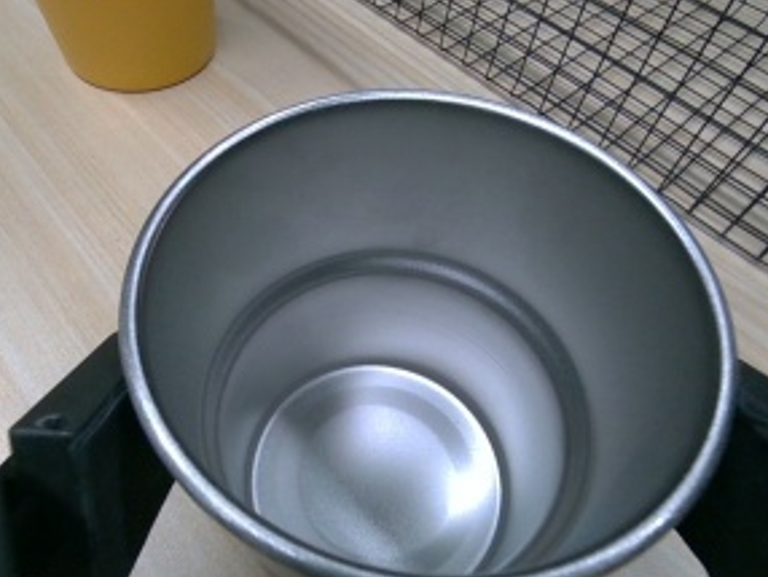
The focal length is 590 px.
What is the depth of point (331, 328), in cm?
12.8
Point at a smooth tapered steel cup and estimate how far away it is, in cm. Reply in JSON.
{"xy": [428, 352], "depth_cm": 13.3}
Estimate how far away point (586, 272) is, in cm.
9.3
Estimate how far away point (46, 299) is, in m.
0.17
